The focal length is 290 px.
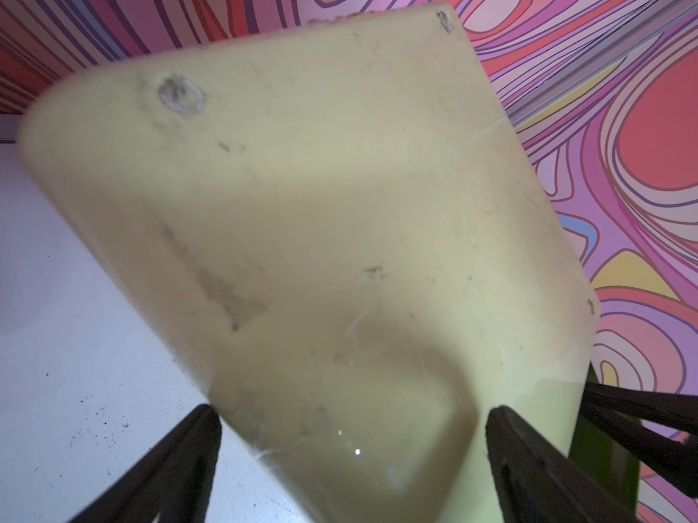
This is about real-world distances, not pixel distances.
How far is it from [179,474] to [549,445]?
9.2cm

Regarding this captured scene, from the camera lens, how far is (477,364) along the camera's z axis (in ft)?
0.34

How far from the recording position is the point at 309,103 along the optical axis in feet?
0.30

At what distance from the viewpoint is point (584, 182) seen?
505 millimetres

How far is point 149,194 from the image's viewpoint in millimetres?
66

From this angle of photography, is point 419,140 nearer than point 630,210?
Yes

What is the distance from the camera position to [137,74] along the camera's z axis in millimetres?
68

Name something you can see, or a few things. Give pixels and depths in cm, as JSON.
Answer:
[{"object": "pale chest", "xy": [302, 204], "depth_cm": 8.2}]

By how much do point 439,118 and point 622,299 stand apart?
586 mm

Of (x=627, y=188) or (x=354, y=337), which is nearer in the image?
(x=354, y=337)

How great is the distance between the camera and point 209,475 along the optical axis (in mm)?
87

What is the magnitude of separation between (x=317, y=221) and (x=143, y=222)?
4.0 cm

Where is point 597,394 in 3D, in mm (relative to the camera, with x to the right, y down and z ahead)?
(162, 81, 186)

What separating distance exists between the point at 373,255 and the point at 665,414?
20.2 cm

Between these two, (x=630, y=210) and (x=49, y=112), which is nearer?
(x=49, y=112)

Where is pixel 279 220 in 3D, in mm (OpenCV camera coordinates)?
(-18, -10, 78)

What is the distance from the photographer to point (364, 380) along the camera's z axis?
81 millimetres

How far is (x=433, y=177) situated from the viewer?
0.11 metres
